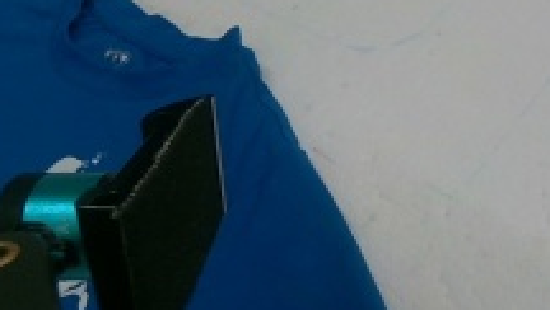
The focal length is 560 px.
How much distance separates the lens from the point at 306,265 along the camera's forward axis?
0.668ft

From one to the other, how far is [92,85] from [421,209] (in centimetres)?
18.2

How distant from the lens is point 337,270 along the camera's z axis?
19.9 centimetres

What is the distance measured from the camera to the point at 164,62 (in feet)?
0.990

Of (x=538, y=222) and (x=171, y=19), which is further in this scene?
(x=171, y=19)

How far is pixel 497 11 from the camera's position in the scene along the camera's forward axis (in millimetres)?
286

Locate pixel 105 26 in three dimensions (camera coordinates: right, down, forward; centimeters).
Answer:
(-9.7, -7.5, 33.5)

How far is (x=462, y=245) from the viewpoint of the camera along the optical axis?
201 millimetres

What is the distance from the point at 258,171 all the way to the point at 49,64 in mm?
154

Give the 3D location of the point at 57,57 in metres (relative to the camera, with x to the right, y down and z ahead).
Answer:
(-0.118, -0.054, 0.320)

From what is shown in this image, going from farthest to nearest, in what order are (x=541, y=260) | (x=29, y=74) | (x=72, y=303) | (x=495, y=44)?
(x=29, y=74), (x=495, y=44), (x=72, y=303), (x=541, y=260)

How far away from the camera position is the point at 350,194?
0.742 ft

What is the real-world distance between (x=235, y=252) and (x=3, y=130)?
0.148m

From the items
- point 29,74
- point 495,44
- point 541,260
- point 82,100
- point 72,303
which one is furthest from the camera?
point 29,74

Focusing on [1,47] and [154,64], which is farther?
[1,47]

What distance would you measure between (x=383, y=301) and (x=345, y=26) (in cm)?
16.4

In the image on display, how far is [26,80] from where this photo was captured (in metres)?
0.314

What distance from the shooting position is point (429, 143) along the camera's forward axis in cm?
23.5

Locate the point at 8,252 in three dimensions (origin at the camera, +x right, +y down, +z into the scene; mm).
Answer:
(-32, 12, 73)

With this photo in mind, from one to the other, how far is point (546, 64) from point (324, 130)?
0.113 meters

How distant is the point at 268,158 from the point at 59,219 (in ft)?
0.519

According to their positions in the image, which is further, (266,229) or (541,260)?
(266,229)

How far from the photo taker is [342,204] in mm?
224
